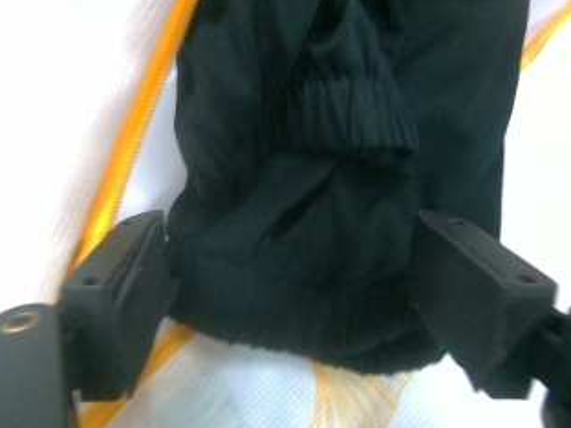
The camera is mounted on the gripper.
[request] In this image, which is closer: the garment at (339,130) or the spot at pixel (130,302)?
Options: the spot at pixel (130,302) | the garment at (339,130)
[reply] the spot at pixel (130,302)
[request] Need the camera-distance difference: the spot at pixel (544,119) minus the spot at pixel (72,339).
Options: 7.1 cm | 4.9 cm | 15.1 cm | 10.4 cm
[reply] 10.4 cm
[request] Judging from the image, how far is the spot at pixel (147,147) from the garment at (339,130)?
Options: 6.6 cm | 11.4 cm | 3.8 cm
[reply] 6.6 cm
